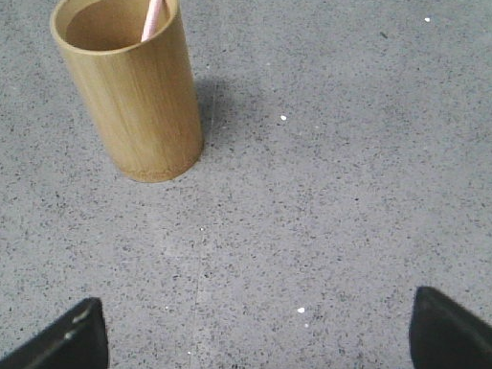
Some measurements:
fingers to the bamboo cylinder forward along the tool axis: 205 mm
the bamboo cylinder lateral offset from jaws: Left: 80 mm
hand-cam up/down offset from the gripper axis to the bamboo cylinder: Up: 32 mm
